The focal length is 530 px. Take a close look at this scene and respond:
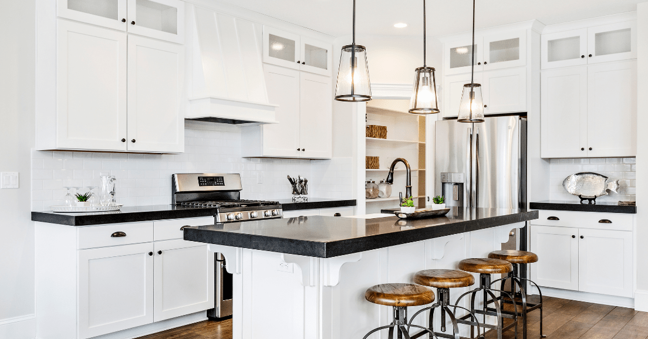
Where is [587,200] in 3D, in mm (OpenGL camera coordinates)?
(2582, -308, -5153)

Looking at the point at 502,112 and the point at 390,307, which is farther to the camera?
the point at 502,112

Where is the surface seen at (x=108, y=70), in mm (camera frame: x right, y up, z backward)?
(-1553, 718, -3806)

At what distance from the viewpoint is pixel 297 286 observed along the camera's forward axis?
2.45m

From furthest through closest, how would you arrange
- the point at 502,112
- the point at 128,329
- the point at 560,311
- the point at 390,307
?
the point at 502,112 > the point at 560,311 > the point at 128,329 > the point at 390,307

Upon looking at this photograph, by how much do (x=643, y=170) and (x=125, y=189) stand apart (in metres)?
4.35

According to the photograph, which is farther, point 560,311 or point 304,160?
point 304,160

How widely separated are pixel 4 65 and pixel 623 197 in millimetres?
5447

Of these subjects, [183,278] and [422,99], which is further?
[183,278]

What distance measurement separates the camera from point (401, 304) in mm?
2414

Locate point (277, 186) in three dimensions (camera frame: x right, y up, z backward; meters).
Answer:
(-0.49, -0.18, -5.55)

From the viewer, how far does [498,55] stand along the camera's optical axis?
5353mm

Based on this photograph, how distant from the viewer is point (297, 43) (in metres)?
5.31

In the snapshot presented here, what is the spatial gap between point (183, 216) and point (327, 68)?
2.53m

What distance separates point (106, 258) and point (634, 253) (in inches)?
169

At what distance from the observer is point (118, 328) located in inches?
140

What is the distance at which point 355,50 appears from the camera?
2.61m

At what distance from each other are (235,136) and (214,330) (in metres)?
1.95

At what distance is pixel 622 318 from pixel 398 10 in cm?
322

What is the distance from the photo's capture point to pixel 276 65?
5094mm

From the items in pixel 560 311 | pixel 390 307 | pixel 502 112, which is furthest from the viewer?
pixel 502 112

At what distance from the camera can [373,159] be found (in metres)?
6.29

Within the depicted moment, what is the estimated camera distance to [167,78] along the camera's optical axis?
4.20 meters
